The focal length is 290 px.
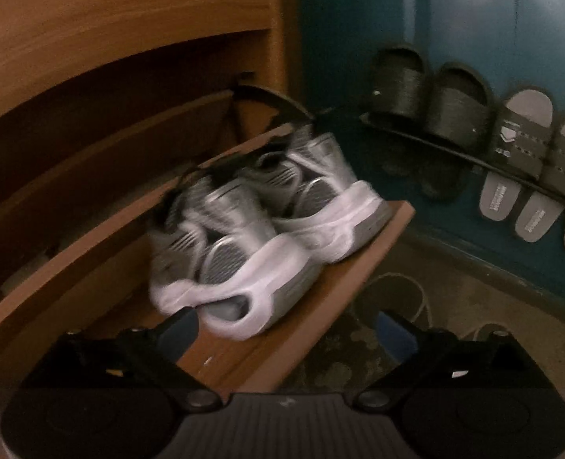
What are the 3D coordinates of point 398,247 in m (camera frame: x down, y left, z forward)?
(0.034, -0.229, 0.549)

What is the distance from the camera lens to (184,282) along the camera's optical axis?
0.219 meters

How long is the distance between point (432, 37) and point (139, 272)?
23.53 inches

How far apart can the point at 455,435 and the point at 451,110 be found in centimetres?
47.7

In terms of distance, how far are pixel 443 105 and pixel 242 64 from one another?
0.313 metres

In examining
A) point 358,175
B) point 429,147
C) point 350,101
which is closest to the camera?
point 429,147

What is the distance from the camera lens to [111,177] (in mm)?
313

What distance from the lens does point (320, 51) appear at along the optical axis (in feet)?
1.720

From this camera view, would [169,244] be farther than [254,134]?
No

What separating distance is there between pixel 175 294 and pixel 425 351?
219 mm

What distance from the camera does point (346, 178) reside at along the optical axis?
0.757ft

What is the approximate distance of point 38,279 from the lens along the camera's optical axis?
162 mm

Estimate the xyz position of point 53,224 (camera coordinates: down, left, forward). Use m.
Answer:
(-0.010, 0.279, 0.277)

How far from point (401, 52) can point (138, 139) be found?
1.432 ft

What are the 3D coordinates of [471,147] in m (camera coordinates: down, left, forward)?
(-0.138, -0.307, 0.395)

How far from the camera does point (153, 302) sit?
309 mm

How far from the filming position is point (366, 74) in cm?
49.4

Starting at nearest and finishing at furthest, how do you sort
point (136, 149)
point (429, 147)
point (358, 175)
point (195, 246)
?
point (195, 246)
point (136, 149)
point (429, 147)
point (358, 175)

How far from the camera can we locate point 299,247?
202 mm

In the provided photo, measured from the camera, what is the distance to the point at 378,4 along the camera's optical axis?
39.6cm

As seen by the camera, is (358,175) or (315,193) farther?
(358,175)

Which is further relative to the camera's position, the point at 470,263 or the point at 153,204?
the point at 470,263

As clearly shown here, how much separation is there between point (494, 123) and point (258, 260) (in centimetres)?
43.5
